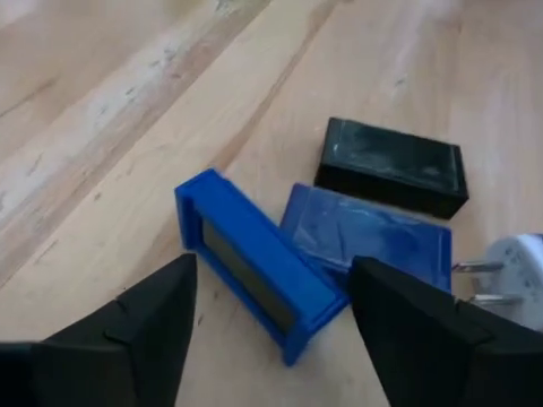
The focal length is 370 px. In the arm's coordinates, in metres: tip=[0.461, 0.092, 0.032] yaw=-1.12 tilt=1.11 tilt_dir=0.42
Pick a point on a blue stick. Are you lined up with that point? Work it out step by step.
Blue stick: at (257, 266)
Spot straight below the gripper: (271, 268)
Error right in the picture ≈ -0.005 m
Error up in the picture ≈ -0.004 m
Picture right, in the arm's axes = (cos(yaw), sin(yaw)) = (cos(-1.12), sin(-1.12)) = (0.436, -0.900)
Picture up, in the arm's axes = (-sin(yaw), cos(yaw)) = (0.900, 0.436)
Move = error right * picture right + error up * picture up = -0.005 * (0.436, -0.900) + (-0.004) * (0.900, 0.436) = (-0.006, 0.003) m
New position = tip + move = (0.461, 0.092) + (-0.006, 0.003) = (0.455, 0.095) m
Length of the move = sqrt((-0.006)^2 + 0.003^2) = 0.007 m
Lined up (within 0.02 m)? 0.007 < 0.02, so yes
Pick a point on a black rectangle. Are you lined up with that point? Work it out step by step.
Black rectangle: at (393, 167)
Spot straight below the gripper: (271, 268)
Error right in the picture ≈ 0.056 m
Error up in the picture ≈ 0.055 m
Picture right, in the arm's axes = (cos(yaw), sin(yaw)) = (cos(-1.12), sin(-1.12)) = (0.436, -0.900)
Picture up, in the arm's axes = (-sin(yaw), cos(yaw)) = (0.900, 0.436)
Move = error right * picture right + error up * picture up = 0.056 * (0.436, -0.900) + 0.055 * (0.900, 0.436) = (0.074, -0.026) m
New position = tip + move = (0.461, 0.092) + (0.074, -0.026) = (0.535, 0.066) m
Length of the move = sqrt(0.074^2 + (-0.026)^2) = 0.078 m
Lined up (within 0.02 m)? 0.078 >= 0.02, so no
